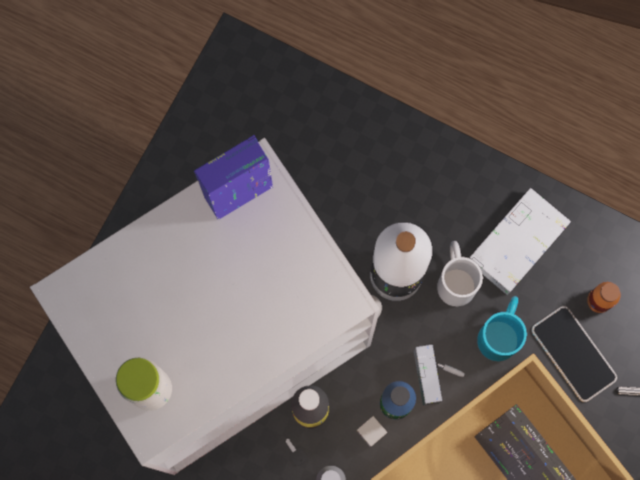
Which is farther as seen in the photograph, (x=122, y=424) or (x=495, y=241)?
(x=495, y=241)

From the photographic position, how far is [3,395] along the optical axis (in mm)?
3269

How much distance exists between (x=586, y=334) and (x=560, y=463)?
9.20 inches

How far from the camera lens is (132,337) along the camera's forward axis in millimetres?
2024

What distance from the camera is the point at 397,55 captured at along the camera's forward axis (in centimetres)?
341.7

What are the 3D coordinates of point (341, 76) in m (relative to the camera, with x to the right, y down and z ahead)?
(0.038, -0.287, 2.546)

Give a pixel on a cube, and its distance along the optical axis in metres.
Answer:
(371,431), 2.394 metres

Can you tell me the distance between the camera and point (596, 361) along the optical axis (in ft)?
8.011

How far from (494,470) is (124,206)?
30.39 inches

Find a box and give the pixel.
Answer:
[235, 177]

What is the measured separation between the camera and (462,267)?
8.034 ft

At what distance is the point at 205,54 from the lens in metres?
2.555

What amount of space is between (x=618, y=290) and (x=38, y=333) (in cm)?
145.9

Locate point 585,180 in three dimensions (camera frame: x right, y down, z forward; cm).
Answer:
(61.4, -13.8, 335.8)

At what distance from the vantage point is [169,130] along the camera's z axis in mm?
2529

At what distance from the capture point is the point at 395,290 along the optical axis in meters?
2.364

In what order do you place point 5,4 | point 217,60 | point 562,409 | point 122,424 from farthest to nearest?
point 5,4
point 217,60
point 562,409
point 122,424

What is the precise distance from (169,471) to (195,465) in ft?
0.364

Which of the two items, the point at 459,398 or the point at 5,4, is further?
the point at 5,4
